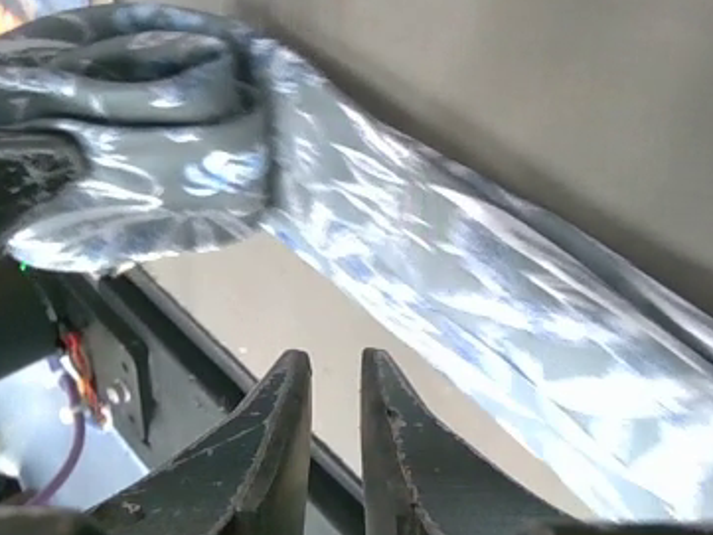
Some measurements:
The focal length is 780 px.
<question>Nearer to camera: the spot at pixel (x=119, y=156), or the spot at pixel (x=638, y=249)?</question>
<answer>The spot at pixel (x=638, y=249)</answer>
<question>Nearer to camera: the spot at pixel (x=133, y=34), or the spot at pixel (x=674, y=305)?</question>
<answer>The spot at pixel (x=674, y=305)</answer>
<question>Nearer to camera: the spot at pixel (x=419, y=510), or the spot at pixel (x=532, y=289)?</question>
<answer>The spot at pixel (x=419, y=510)</answer>
<question>Please report the distance between the lens and the spot at pixel (x=627, y=68). (Unit: centimeters)</question>
<answer>13.6 centimeters</answer>
<question>need distance the spot at pixel (x=627, y=68) to the spot at pixel (x=532, y=289)
(Unit: centimeters)</question>
<answer>4.8 centimeters</answer>
<question>What's the length of the vector from the spot at pixel (x=419, y=510) to the spot at pixel (x=638, y=249)? (Unit: centimeters)</question>
<answer>9.2 centimeters</answer>
